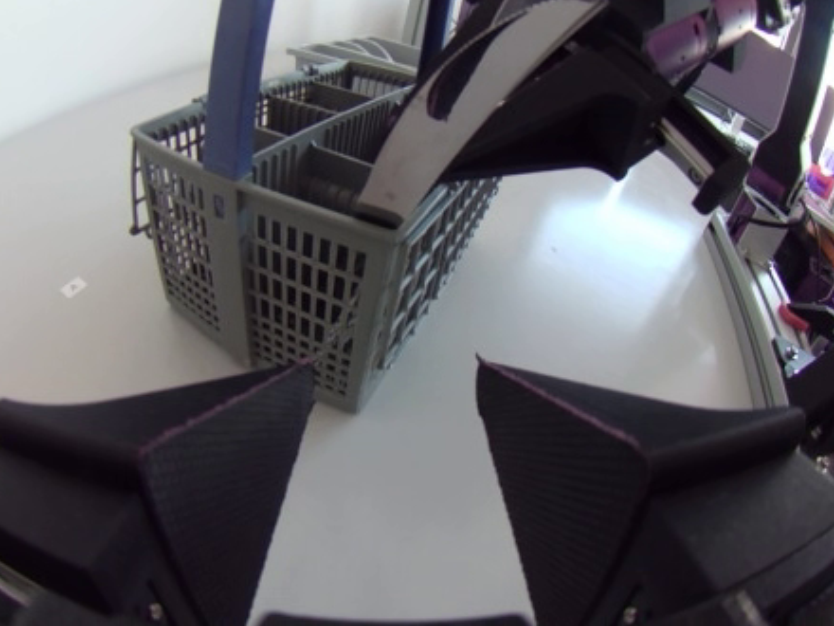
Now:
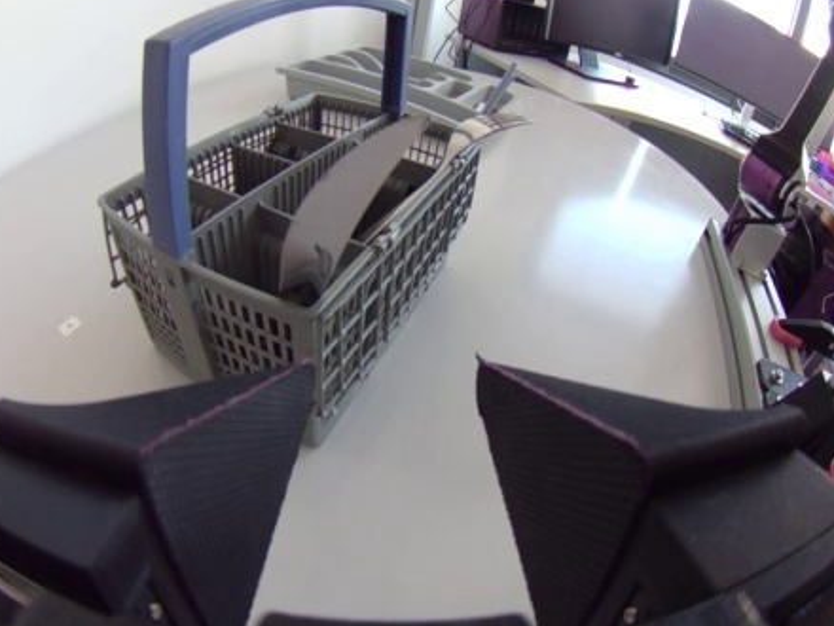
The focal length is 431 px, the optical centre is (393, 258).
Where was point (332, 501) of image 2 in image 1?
[380, 471]
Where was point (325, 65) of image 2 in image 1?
[334, 49]
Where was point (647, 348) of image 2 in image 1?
[668, 325]
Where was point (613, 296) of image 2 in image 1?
[631, 277]
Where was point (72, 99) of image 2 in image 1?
[78, 68]
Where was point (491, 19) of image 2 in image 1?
hidden
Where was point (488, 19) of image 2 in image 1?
hidden
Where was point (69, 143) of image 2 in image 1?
[71, 112]
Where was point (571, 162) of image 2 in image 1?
hidden
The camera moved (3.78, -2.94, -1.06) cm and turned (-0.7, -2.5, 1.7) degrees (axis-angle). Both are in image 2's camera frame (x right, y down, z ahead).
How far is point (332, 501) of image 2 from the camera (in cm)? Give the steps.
Match in image 1: (380, 471)
Lens distortion: too large to triangulate
Depth by eye ≈ 20.4 cm
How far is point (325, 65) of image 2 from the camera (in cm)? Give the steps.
Match in image 1: (334, 49)
Lens distortion: too large to triangulate
Depth by eye ≈ 68.5 cm
